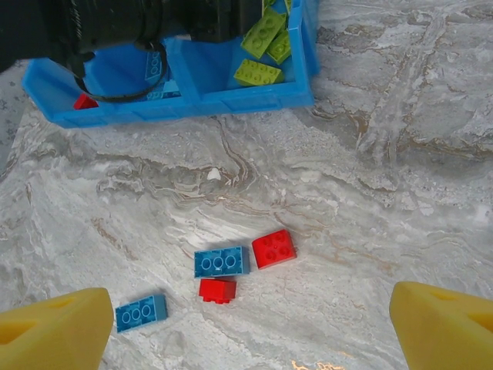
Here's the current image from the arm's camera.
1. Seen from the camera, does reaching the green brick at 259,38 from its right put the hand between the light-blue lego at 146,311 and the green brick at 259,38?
no
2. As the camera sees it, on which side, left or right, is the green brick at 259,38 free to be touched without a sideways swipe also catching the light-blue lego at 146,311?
right
